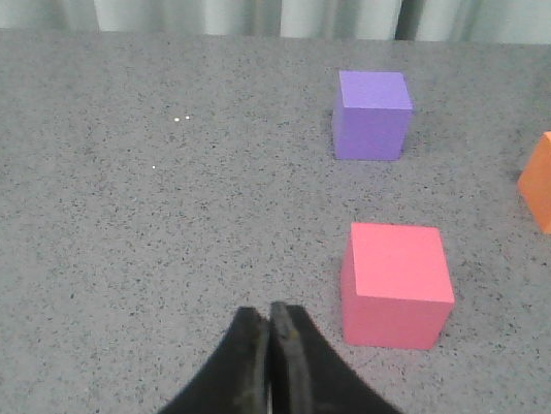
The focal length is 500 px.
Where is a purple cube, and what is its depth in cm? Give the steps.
Pixel: (374, 108)
Edges: (372, 72), (372, 159)
Span in the image = 159 - 72 = 87 px
True span ≈ 8.1 cm
Distance = focal length × true span / span in the image = 500 × 8.1 / 87 = 46.6 cm
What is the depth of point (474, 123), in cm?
53.2
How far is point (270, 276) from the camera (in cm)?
39.2
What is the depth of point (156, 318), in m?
0.364
